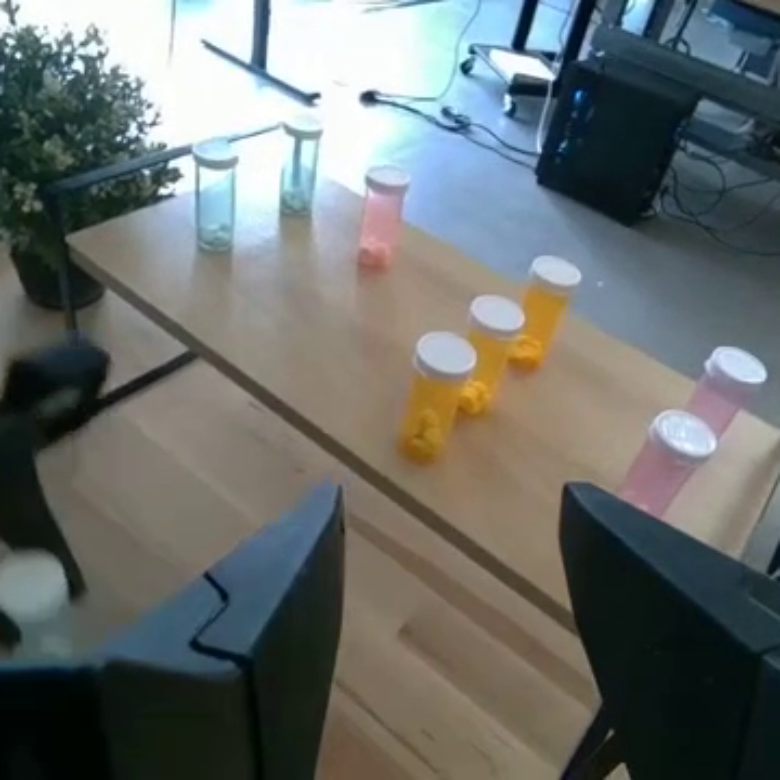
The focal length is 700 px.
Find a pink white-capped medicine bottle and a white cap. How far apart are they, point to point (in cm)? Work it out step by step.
Pink white-capped medicine bottle: at (386, 180), depth ≈ 41.0 cm
White cap: at (443, 358), depth ≈ 29.9 cm
Gap in the image plane ≈ 11.2 cm
Depth gap = 41.0 - 29.9 = 11.1 cm
Distance = √(gap in the image plane² + depth gap²) = √(11.2² + 11.1²) = 15.8 cm
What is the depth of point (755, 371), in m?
0.334
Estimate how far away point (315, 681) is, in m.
0.081
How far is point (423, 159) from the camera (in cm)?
283.2
